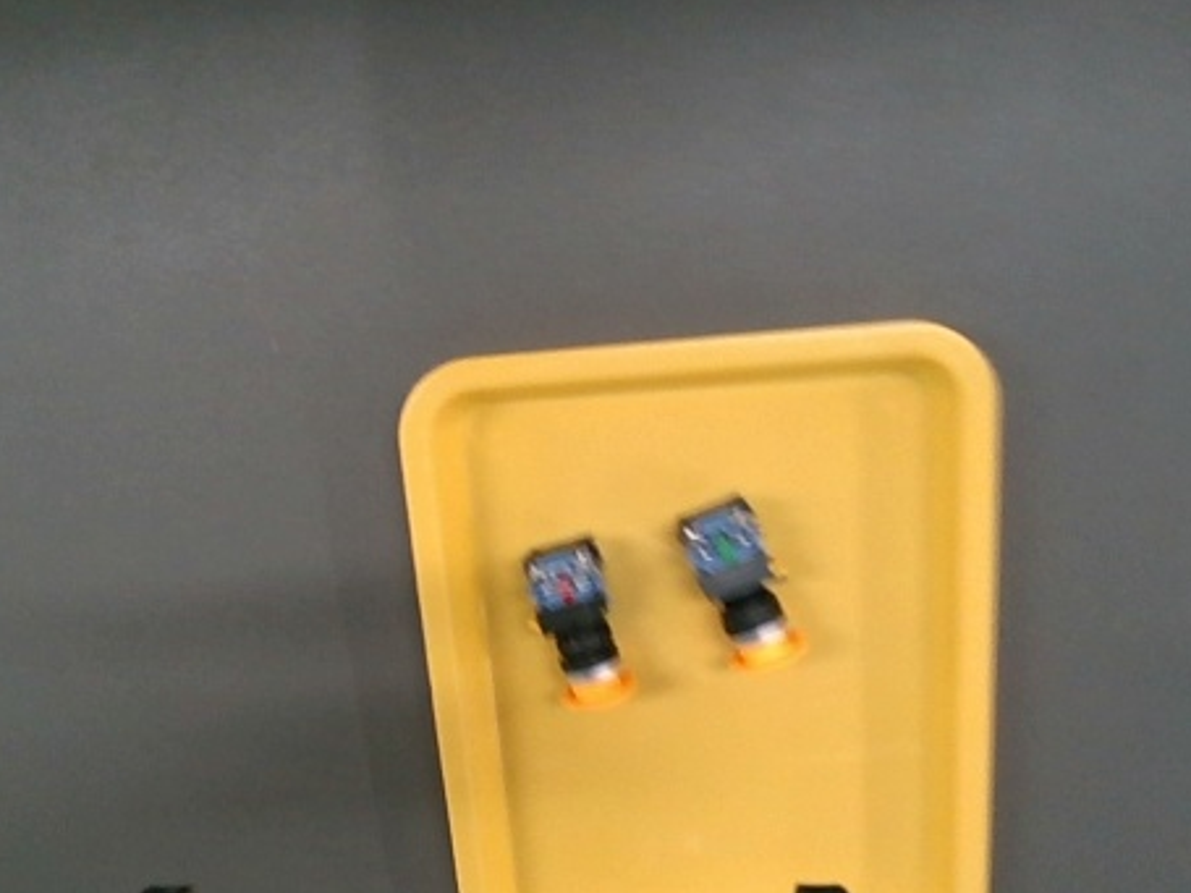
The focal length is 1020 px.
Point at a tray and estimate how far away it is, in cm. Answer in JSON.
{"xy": [637, 836], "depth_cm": 54.0}
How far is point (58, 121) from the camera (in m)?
0.481
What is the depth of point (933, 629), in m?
0.487
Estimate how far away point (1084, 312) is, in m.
0.448
